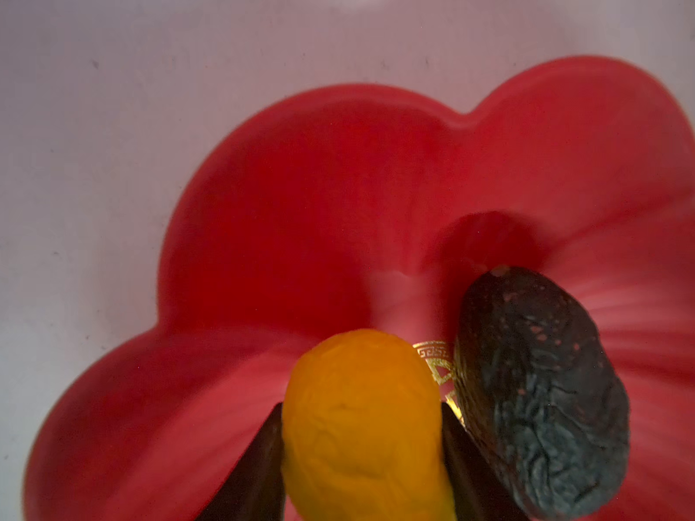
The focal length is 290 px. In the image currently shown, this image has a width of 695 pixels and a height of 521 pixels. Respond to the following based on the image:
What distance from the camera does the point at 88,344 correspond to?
0.118 metres

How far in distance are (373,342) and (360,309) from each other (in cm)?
3.7

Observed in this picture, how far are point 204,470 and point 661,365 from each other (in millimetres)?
195

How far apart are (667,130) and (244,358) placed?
0.471 ft

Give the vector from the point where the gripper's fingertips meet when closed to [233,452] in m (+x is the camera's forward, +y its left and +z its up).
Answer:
(0.020, 0.047, -0.020)

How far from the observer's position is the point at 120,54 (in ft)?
0.331

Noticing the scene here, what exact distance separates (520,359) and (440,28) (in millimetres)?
119

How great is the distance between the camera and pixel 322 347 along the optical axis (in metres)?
0.089

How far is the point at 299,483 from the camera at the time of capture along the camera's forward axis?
0.251 ft

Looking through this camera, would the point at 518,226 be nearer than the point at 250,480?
No

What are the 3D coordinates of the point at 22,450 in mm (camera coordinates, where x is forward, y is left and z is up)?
(122, 129, -71)

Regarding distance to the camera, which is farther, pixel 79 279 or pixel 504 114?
pixel 79 279

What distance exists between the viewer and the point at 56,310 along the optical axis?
0.114 m

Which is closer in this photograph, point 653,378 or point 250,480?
point 250,480

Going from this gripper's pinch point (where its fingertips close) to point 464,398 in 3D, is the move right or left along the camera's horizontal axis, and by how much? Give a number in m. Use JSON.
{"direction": "right", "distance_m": 0.042}

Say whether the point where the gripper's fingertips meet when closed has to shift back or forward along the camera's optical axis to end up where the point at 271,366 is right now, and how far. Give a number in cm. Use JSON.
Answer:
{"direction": "forward", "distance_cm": 2.5}

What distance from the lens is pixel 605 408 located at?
0.090 metres

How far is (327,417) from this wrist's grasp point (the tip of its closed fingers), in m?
0.024

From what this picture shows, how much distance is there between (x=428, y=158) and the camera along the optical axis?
7.9 centimetres

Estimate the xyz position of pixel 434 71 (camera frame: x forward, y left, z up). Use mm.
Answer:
(116, -35, 72)

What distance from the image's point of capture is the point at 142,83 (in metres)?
0.104

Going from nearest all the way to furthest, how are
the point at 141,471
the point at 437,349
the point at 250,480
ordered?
the point at 250,480 < the point at 141,471 < the point at 437,349

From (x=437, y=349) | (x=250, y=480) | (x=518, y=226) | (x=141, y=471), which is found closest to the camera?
(x=250, y=480)

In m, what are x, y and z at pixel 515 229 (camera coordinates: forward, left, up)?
(0.113, -0.067, 0.012)

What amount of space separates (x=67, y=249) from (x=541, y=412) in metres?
0.170

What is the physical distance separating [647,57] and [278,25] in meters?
0.165

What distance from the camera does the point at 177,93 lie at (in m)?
0.106
